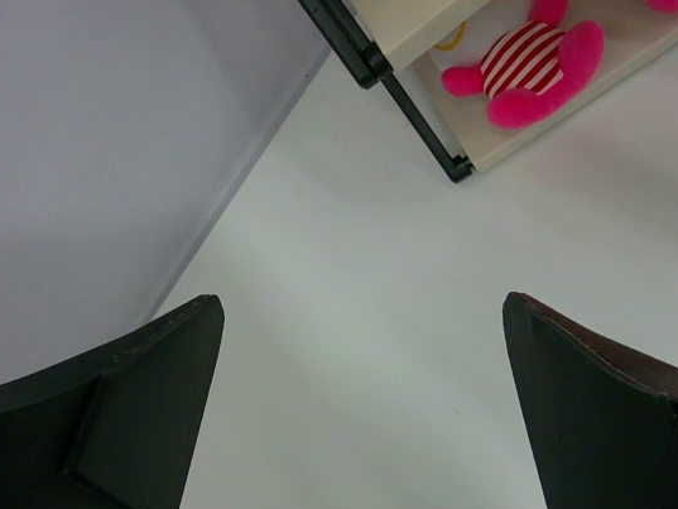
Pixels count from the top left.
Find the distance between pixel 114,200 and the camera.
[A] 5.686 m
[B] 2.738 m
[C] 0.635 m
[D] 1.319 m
[C] 0.635 m

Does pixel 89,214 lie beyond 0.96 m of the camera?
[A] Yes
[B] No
[B] No

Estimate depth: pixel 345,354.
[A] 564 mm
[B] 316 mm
[A] 564 mm

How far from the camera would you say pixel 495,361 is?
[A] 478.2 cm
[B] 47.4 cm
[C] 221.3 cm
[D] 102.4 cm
[B] 47.4 cm

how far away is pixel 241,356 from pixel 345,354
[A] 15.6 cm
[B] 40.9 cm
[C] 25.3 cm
[A] 15.6 cm

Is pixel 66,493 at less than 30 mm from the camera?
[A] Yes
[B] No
[B] No

